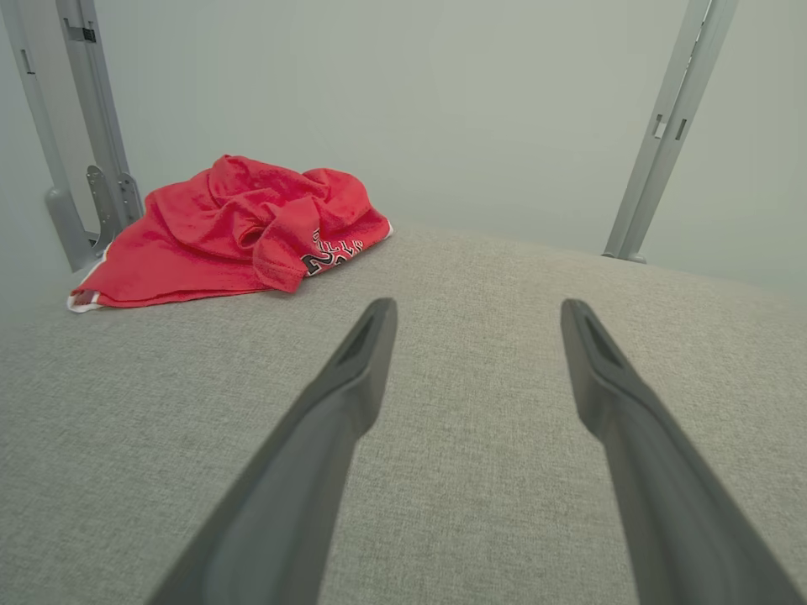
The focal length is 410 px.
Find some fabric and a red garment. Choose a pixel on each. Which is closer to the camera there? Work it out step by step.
Fabric: at (105, 417), depth ≈ 21.1 cm
Red garment: at (243, 229), depth ≈ 33.3 cm
Depths: 21.1 < 33.3
Closer to the camera: fabric
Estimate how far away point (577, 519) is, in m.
0.199
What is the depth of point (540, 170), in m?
0.740
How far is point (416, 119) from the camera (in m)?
0.713
